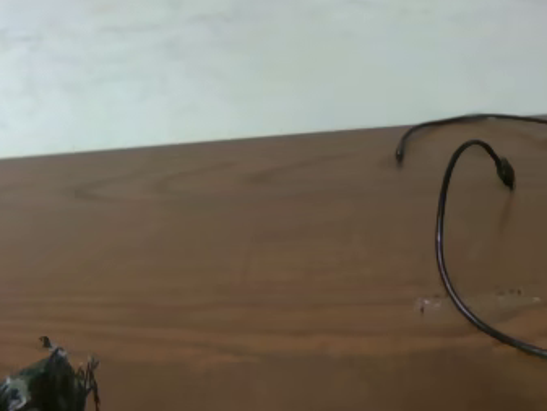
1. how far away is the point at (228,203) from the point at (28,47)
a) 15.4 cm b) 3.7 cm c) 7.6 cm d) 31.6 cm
d)
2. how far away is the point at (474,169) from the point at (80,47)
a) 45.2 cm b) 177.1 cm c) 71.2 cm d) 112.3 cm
a)
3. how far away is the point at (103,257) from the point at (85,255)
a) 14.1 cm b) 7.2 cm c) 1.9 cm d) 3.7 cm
c)
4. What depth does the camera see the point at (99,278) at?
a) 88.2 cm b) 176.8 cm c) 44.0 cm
c)
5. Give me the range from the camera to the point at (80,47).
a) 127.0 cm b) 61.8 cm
b)
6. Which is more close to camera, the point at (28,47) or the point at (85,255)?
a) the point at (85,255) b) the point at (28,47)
a)
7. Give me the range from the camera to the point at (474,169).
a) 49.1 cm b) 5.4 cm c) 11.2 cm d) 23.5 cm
a)
